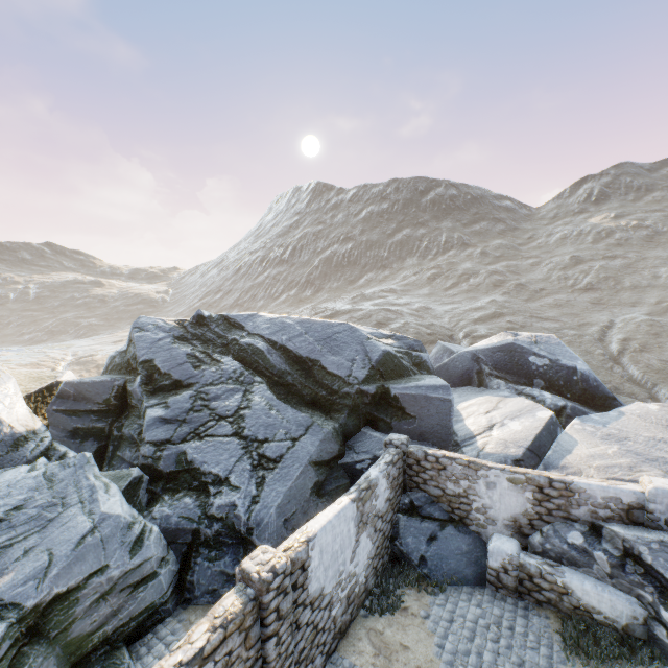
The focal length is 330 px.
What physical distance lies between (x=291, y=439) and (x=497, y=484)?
6105 millimetres

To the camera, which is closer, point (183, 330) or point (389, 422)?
point (389, 422)

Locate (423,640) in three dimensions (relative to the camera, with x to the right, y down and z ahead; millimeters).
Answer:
(2010, 6900, 7523)

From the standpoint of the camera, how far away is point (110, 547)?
7.29m

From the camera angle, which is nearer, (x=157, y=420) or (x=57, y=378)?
(x=157, y=420)

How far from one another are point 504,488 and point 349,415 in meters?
5.49

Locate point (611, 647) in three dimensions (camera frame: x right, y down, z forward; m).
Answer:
(5.96, 6.75, 7.19)

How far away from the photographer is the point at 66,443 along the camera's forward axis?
1366 centimetres

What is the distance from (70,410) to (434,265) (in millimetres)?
64486

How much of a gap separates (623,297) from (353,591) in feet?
168

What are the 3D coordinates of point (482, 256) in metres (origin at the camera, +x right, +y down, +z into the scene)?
(29.92, -15.64, 67.19)

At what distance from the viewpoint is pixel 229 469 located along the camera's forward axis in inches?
384

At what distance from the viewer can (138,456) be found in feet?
36.6

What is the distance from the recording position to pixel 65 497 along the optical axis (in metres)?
8.14

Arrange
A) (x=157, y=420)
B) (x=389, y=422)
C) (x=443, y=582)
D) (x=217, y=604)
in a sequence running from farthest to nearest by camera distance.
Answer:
1. (x=389, y=422)
2. (x=157, y=420)
3. (x=443, y=582)
4. (x=217, y=604)

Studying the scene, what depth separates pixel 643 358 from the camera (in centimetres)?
2877

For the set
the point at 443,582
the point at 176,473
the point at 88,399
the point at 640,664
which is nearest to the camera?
the point at 640,664

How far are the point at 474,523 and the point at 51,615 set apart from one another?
9.98m

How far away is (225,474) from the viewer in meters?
9.62

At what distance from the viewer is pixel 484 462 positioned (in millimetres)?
9523

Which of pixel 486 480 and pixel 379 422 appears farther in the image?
pixel 379 422

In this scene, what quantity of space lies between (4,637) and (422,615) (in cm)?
823

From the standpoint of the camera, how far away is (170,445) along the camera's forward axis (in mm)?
10469
